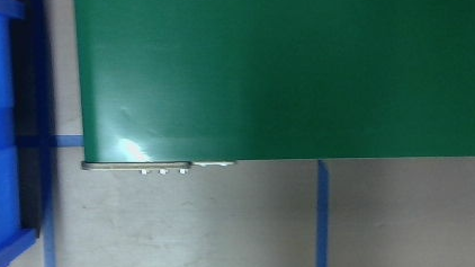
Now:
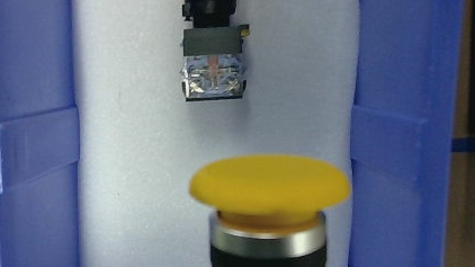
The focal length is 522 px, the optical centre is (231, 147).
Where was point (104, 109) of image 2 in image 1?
out of view
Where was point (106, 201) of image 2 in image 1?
out of view
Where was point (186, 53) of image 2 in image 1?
out of view
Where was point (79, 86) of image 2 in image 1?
out of view
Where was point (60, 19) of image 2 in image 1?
out of view
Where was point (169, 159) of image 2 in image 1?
out of view
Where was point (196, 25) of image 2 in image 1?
out of view
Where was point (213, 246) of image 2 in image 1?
out of view
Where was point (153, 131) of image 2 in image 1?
out of view
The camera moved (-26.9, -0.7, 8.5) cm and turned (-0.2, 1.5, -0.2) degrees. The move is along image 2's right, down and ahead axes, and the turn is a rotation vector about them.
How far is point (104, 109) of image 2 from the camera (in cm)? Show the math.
Same point in image 1: out of view, so can't triangulate
Depth ≈ 32.2 cm
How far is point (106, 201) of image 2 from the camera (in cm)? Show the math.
Same point in image 1: out of view, so can't triangulate
Depth ≈ 32.9 cm
